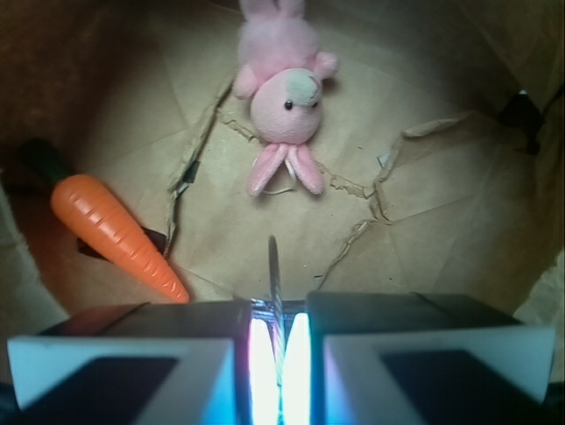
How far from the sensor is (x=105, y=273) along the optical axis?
0.18 m

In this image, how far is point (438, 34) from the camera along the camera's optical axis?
0.478ft

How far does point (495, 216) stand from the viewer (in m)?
0.15

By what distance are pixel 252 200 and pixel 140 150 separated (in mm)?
76

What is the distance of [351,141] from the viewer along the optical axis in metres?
0.17

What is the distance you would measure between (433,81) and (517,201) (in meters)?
0.08

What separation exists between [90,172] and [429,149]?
20.4 cm

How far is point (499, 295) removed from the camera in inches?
5.53

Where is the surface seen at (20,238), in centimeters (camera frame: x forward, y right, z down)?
(12.2, -11.1, 1.0)

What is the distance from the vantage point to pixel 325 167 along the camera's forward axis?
0.17 m

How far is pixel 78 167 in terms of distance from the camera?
0.593 feet

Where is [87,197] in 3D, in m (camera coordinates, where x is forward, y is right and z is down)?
(0.158, -0.101, -0.010)

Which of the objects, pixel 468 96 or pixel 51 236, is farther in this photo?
pixel 51 236

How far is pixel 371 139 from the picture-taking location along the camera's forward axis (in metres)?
0.17

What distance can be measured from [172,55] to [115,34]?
1.71 inches

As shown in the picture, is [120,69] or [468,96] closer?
[468,96]

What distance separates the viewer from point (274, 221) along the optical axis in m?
0.17

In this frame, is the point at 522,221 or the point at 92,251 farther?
the point at 92,251

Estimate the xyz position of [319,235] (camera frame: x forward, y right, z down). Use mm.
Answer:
(173, 30, 11)

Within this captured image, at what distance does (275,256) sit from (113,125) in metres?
0.13

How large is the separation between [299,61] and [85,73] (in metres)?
0.14
